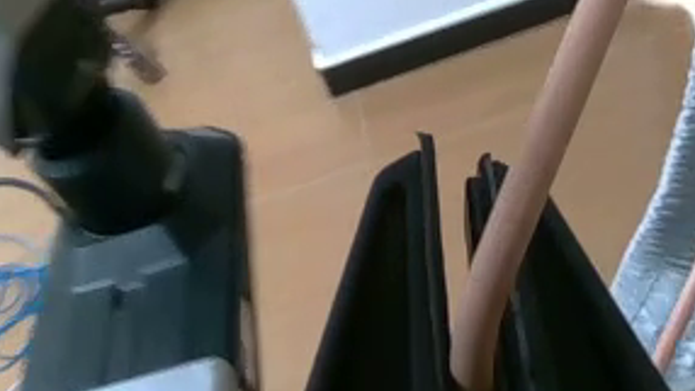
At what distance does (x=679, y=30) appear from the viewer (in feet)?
5.148

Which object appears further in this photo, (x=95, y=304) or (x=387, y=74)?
(x=387, y=74)

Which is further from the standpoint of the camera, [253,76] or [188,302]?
[253,76]

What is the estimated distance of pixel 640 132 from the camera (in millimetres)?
1532

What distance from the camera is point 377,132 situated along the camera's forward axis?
5.805ft

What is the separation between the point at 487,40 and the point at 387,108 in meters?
0.289

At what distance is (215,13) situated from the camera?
7.771 ft

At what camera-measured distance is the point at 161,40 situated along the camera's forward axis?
7.817 feet

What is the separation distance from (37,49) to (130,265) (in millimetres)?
165

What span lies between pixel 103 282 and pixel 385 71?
1418mm

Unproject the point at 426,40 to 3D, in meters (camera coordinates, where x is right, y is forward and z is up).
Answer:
(0.191, 1.837, 0.363)

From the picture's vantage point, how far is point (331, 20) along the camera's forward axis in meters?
1.780

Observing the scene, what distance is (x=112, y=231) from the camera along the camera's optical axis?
539mm

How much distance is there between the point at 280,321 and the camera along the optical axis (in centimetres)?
150.5

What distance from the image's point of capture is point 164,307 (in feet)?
1.635

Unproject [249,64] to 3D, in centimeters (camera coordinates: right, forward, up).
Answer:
(-25.4, 212.9, 34.9)

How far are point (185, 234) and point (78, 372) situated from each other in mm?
109

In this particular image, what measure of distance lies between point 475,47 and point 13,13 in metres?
1.540

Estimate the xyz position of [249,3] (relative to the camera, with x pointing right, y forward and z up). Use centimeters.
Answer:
(-27.9, 233.1, 56.0)

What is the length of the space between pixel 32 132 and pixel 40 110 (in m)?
0.022
